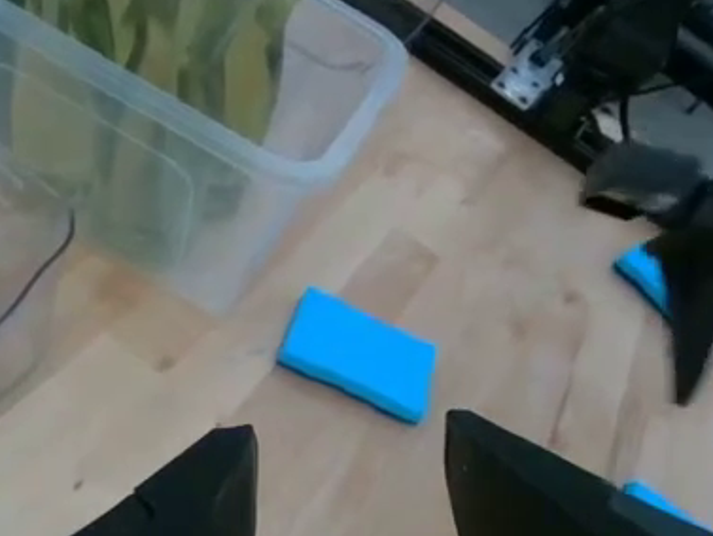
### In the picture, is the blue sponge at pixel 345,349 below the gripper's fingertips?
Nope.

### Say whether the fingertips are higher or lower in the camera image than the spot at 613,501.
Higher.

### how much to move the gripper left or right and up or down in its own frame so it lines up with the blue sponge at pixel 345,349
Right 26 mm, then down 99 mm.

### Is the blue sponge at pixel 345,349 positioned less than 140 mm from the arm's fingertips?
Nope.

